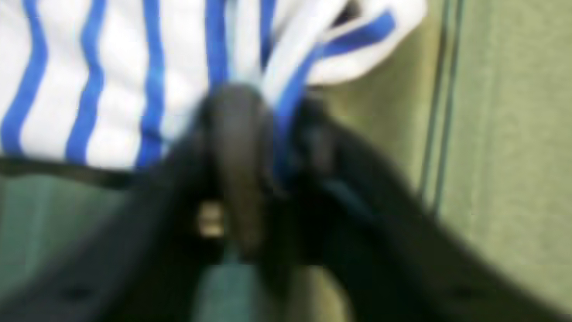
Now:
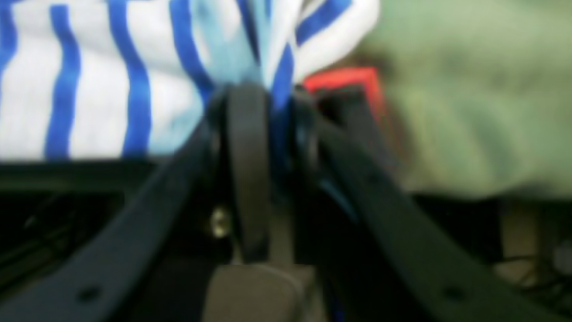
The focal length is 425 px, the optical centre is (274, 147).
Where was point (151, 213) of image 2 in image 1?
on the gripper
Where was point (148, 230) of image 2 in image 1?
on the gripper
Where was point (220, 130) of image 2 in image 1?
on the gripper
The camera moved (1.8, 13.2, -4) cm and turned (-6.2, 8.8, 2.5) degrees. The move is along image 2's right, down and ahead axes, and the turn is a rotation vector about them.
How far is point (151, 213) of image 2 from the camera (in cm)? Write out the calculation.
In image 1: it moves with the camera, so can't triangulate
Depth ≈ 7.5 cm
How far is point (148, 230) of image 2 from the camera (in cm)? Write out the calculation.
In image 1: it moves with the camera, so can't triangulate
Depth ≈ 7.1 cm
